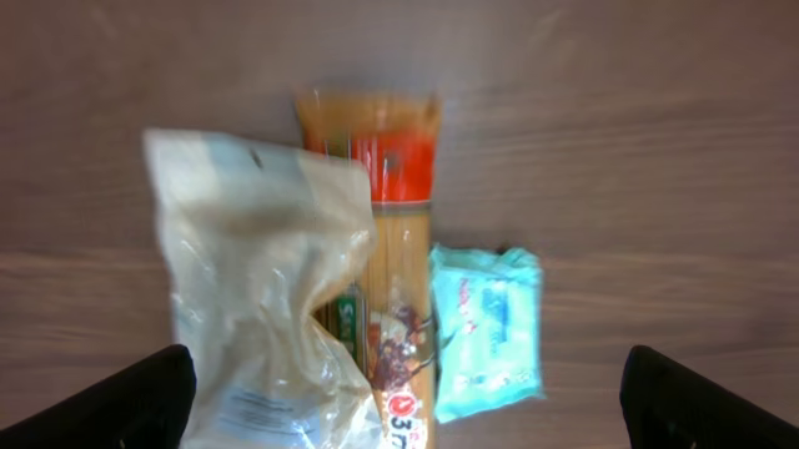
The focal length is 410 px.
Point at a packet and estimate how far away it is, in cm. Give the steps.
Position in the image: (487, 282)
Edges: (484, 251), (491, 408)
Span in the image = √((491 − 484)² + (408 − 251)²) = 157 px
Physical span ≈ 11.7 cm
Distance = focal length × physical span / span in the image = 410 × 11.7 / 157 = 30.6 cm
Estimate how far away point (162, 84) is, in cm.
25.4
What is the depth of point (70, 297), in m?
0.265
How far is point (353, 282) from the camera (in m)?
0.245
